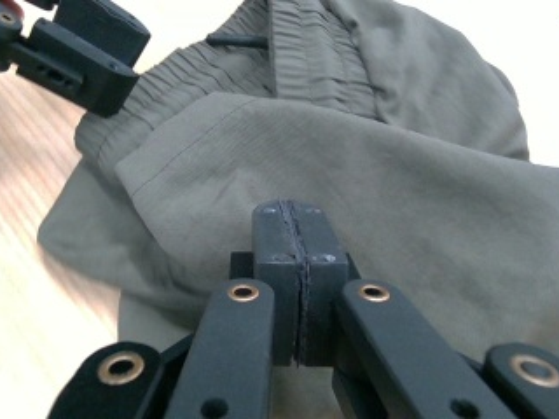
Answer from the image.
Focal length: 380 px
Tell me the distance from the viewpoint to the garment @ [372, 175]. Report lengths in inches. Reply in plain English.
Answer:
The garment @ [372, 175] sits 6.4 in from the camera.
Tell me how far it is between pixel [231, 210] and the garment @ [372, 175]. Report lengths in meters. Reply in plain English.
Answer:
The estimated distance from the garment @ [372, 175] to pixel [231, 210] is 0.061 m.
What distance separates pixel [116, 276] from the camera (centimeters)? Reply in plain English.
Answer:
Along the camera's viewing axis, pixel [116, 276] is 16.3 cm out.
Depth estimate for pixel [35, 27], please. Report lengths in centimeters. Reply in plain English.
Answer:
The estimated depth of pixel [35, 27] from the camera is 12.9 cm.
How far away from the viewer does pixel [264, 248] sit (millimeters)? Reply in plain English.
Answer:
The estimated depth of pixel [264, 248] from the camera is 86 mm.
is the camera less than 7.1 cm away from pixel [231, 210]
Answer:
no
